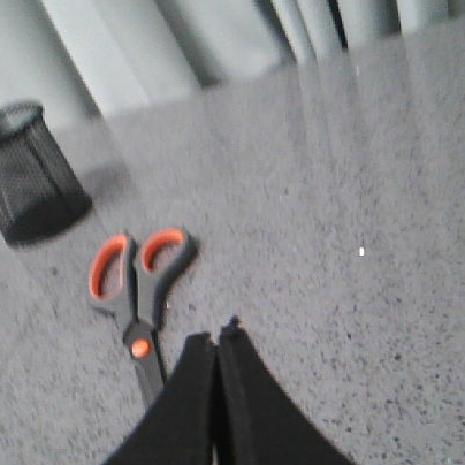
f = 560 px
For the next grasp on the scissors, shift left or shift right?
left
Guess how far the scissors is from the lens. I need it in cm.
36
